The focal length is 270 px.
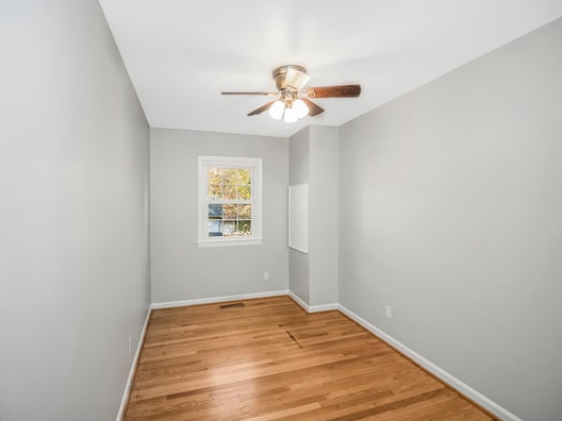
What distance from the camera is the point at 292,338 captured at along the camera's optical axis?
10.0 feet

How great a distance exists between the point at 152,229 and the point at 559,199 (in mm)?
4057

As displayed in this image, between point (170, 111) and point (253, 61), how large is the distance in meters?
1.51

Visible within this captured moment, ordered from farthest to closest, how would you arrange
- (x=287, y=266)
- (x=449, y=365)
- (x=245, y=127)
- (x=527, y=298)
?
(x=287, y=266)
(x=245, y=127)
(x=449, y=365)
(x=527, y=298)

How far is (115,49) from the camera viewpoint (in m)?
1.74

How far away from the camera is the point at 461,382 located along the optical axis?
225cm

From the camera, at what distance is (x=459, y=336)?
7.46ft

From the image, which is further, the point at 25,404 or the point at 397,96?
the point at 397,96

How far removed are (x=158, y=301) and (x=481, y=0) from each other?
4.37 meters

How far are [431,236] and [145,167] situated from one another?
323 centimetres

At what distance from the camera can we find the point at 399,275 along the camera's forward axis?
287cm

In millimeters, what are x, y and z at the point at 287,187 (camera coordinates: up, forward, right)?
(371, 4391, 91)

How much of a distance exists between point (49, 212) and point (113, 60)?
1.32 meters

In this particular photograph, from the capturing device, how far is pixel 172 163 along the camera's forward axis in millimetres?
3812

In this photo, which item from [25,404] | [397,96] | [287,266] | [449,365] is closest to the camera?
[25,404]

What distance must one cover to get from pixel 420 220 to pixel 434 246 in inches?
10.6

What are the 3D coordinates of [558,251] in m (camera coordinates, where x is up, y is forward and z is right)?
(-0.25, 1.71, 1.65)

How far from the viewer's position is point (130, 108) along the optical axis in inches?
89.4

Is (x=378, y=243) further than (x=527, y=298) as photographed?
Yes

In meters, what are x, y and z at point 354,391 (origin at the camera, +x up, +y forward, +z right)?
(-1.46, 2.21, 0.59)

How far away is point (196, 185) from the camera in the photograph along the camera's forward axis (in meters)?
3.94

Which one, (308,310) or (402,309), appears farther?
(308,310)

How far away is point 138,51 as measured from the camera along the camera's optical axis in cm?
186
